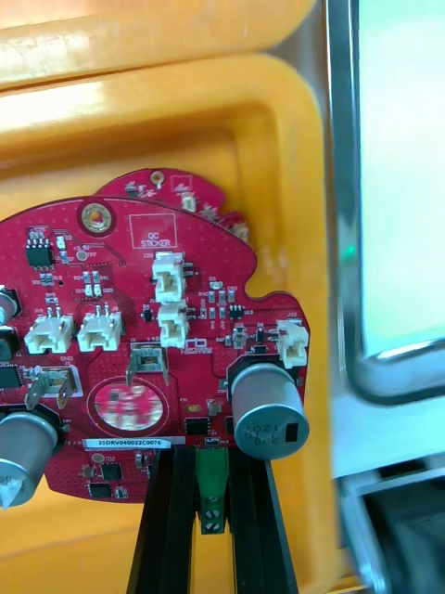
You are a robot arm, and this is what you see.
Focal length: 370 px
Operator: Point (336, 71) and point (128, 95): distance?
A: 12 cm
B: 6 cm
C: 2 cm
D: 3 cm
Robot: A
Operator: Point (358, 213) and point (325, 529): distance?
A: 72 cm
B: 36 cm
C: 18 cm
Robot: C
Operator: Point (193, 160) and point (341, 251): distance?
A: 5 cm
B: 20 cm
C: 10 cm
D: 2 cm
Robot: C
